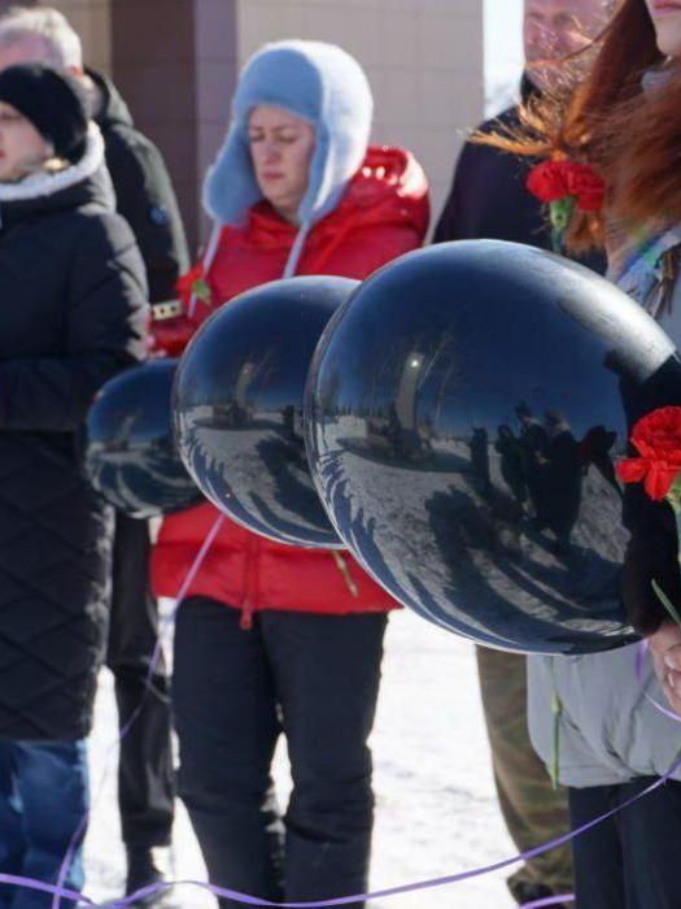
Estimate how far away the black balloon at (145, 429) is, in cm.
309.8
